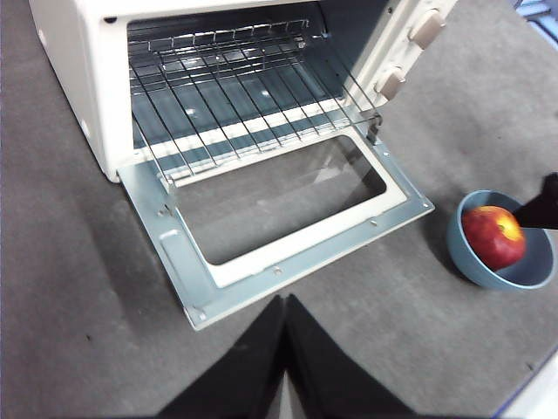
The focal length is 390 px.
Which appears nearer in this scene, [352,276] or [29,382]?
[29,382]

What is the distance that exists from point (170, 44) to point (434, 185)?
0.38m

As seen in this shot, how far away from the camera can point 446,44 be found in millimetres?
728

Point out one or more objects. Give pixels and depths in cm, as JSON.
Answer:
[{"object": "open door", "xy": [289, 253], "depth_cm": 36.8}]

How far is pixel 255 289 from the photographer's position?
34.2 centimetres

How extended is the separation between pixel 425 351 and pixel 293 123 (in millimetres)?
283

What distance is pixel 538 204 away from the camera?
1.446 feet

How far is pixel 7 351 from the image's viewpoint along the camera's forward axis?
0.30 meters

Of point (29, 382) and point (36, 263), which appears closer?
point (29, 382)

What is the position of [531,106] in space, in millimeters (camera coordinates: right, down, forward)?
(433, -182, 702)

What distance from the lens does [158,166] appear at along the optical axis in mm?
363

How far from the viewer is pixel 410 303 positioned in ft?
1.40

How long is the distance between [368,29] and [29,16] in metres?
0.40

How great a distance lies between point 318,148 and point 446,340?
0.867ft

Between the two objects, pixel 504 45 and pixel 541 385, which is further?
pixel 504 45

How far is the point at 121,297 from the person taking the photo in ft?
1.13

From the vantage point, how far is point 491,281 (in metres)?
0.42

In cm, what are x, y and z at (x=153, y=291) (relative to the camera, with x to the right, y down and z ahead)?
(-11.8, 7.3, 35.5)
